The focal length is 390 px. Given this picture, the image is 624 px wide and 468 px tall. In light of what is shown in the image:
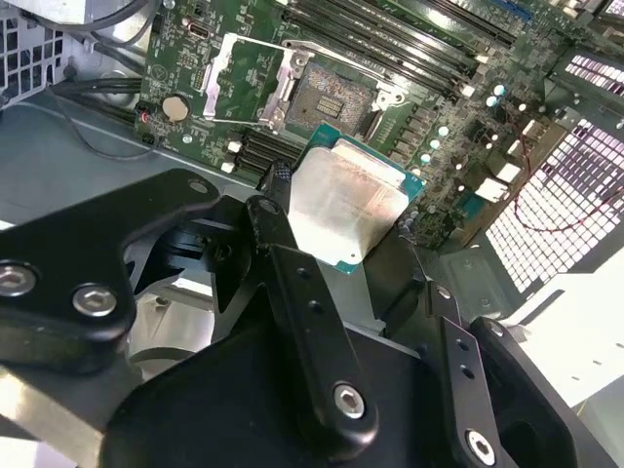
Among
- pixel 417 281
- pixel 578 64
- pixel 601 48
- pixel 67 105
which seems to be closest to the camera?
pixel 417 281

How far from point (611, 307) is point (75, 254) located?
0.567 m

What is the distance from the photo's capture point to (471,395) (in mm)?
77

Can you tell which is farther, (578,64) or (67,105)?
(67,105)

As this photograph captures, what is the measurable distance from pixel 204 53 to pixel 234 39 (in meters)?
0.056

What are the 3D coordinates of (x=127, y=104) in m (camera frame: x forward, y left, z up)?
(0.329, 0.157, 0.109)

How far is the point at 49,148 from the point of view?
0.907ft

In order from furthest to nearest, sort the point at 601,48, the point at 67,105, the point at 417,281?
the point at 67,105 > the point at 601,48 > the point at 417,281

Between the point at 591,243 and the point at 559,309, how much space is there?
0.048m

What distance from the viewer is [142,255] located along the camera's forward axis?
0.084 meters

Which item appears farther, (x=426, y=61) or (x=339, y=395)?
(x=426, y=61)

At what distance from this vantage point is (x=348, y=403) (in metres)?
0.064

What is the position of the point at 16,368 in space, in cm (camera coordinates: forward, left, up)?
(5.6, 4.3, -2.0)

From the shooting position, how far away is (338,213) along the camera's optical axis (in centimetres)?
14.8

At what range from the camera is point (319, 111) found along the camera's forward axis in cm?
30.9

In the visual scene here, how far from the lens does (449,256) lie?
13.15 inches

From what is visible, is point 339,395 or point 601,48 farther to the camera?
point 601,48

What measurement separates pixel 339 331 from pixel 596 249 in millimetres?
225

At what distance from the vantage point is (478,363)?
0.088m

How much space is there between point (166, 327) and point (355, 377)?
0.375 m

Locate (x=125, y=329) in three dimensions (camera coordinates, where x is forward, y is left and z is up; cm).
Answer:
(6.1, 2.9, -1.5)

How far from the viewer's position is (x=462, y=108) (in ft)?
1.011

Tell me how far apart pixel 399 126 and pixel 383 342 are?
261mm
